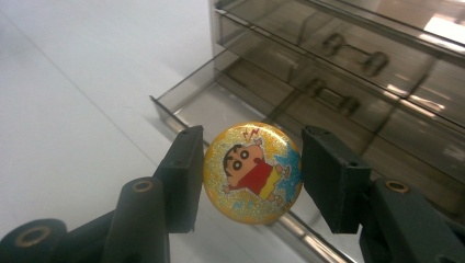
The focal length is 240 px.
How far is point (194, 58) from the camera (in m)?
0.264
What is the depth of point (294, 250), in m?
0.154
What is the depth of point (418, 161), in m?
0.152
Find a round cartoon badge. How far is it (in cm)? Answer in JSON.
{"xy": [252, 182], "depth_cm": 8.5}
